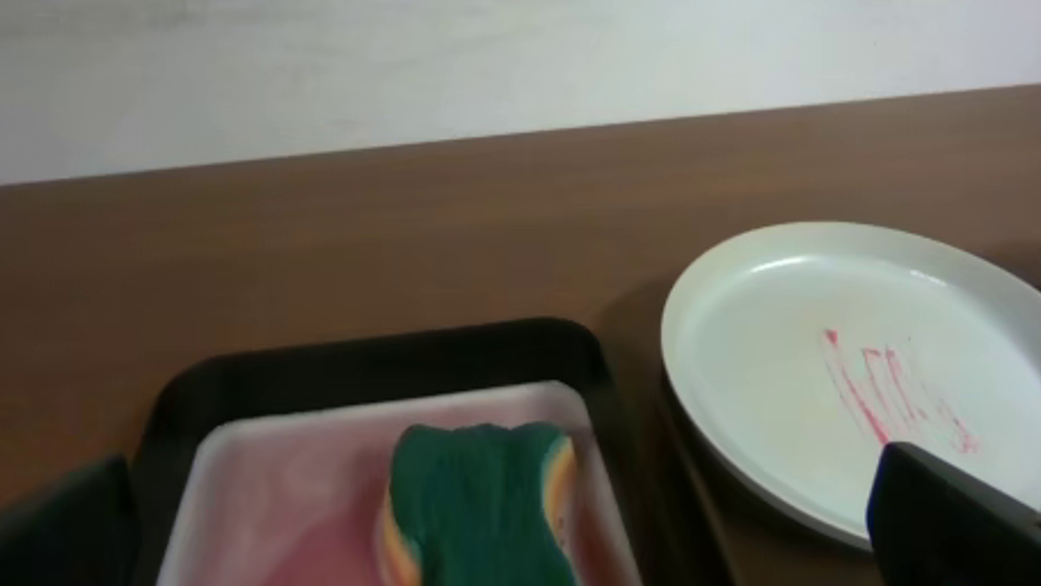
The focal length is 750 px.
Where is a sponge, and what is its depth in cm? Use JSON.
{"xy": [479, 491], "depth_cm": 26.4}
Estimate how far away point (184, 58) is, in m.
0.571
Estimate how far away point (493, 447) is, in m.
0.279
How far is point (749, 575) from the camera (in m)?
0.266
